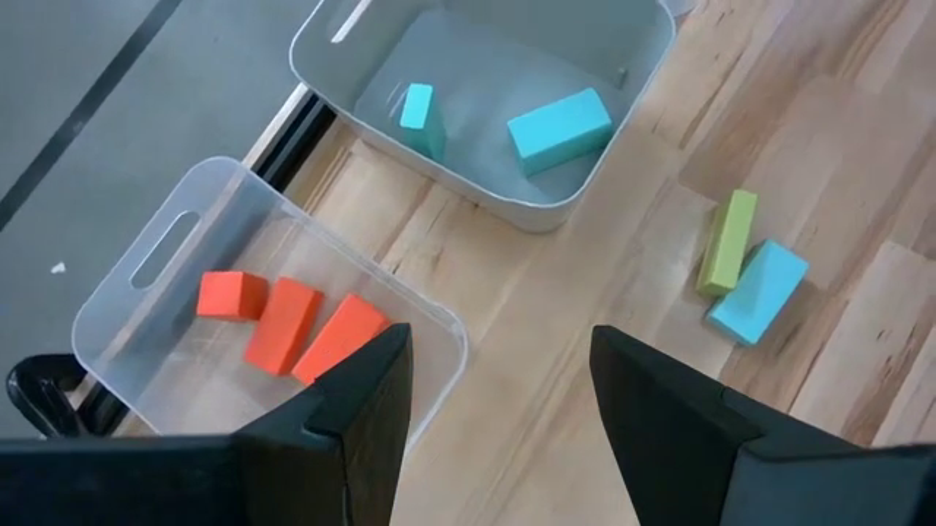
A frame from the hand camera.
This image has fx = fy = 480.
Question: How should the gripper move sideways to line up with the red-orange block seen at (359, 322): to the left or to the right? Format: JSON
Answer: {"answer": "left"}

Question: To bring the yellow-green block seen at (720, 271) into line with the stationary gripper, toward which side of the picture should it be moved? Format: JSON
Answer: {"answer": "left"}

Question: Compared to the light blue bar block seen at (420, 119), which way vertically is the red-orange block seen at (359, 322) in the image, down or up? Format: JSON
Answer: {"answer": "down"}

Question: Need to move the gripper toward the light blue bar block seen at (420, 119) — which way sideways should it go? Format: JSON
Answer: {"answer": "left"}

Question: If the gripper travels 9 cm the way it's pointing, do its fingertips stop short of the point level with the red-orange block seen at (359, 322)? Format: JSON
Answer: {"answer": true}

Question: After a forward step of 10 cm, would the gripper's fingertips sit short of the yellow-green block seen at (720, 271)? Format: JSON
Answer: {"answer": true}

